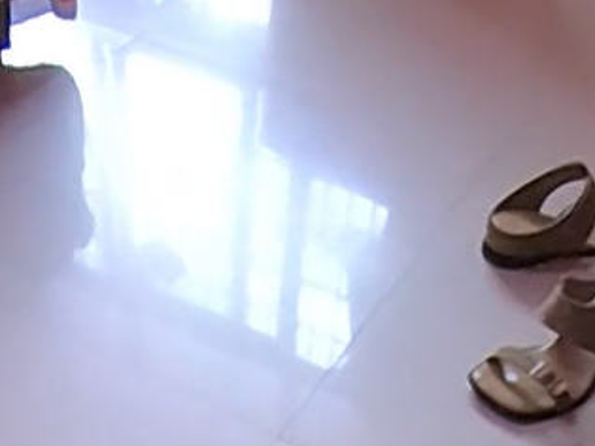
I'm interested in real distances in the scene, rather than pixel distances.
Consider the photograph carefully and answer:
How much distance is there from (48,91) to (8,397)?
47.3 centimetres

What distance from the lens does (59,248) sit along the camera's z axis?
55.57 inches

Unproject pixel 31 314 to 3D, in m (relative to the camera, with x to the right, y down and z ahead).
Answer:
(-0.341, 0.117, 1.341)

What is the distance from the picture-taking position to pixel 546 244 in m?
1.255

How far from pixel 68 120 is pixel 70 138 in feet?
0.090

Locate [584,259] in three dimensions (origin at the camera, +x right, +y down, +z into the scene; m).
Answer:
(0.345, 0.044, 1.274)

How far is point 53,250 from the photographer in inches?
55.32

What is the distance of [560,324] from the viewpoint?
111.8 centimetres

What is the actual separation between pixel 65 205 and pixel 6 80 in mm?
221

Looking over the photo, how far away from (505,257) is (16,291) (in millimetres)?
617

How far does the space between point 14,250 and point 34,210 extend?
0.199ft

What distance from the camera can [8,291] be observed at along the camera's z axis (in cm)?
134.2

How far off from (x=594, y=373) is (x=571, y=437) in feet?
0.267

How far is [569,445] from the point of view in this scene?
106.1 centimetres

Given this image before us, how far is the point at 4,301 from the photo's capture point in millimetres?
1337

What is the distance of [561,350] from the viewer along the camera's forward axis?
1.124 meters

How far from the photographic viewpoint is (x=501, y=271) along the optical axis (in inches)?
50.77

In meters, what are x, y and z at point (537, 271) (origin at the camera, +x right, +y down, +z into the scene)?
(0.289, 0.058, 1.279)
